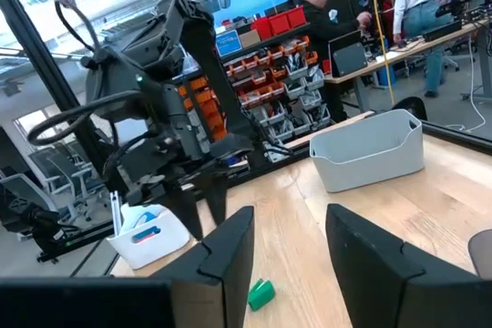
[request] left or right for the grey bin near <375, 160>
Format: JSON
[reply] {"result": "right"}
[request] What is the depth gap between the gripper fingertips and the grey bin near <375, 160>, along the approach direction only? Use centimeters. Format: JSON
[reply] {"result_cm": 38.0}
